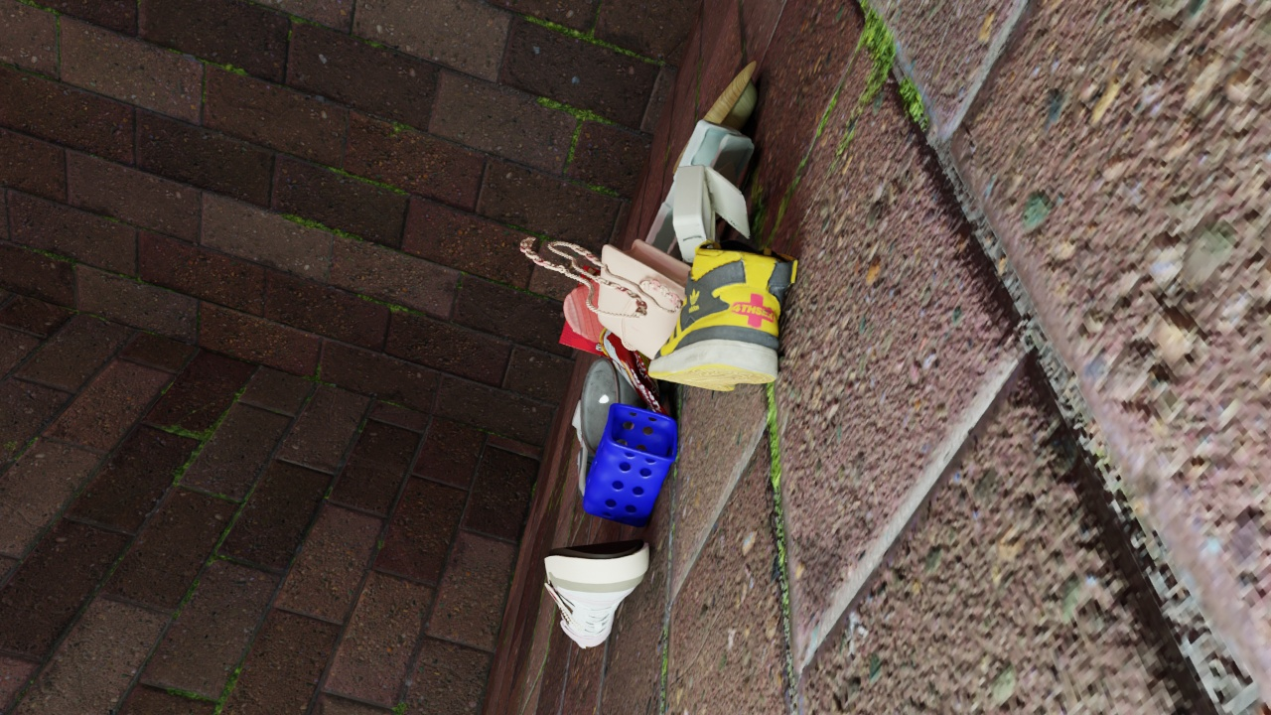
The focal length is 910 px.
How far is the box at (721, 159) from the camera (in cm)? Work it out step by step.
Opposite edges: (741, 133), (686, 260)
Actual span across the line of sight ≈ 17.5 cm
Span in pixels = √((741 − 686)² + (260 − 133)²) = 138 px
Depth = focal length × actual span / span in pixels = 910 × 17.5 / 138 = 115.4 cm
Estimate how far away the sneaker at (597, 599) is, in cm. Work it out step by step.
Opposite edges: (592, 544), (592, 648)
Actual span across the line of sight ≈ 12.0 cm
Span in pixels = 648 − 544 = 104 px
Depth = focal length × actual span / span in pixels = 910 × 12.0 / 104 = 105.0 cm
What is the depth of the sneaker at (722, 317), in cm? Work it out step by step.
Opposite edges: (737, 249), (709, 390)
Actual span across the line of sight ≈ 12.9 cm
Span in pixels = √((737 − 709)² + (390 − 249)²) = 144 px
Depth = focal length × actual span / span in pixels = 910 × 12.9 / 144 = 81.5 cm
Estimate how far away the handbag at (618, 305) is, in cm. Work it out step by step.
Opposite edges: (520, 243), (683, 303)
Actual span across the line of sight ≈ 18.7 cm
Span in pixels = √((683 − 520)² + (303 − 243)²) = 174 px
Depth = focal length × actual span / span in pixels = 910 × 18.7 / 174 = 97.8 cm
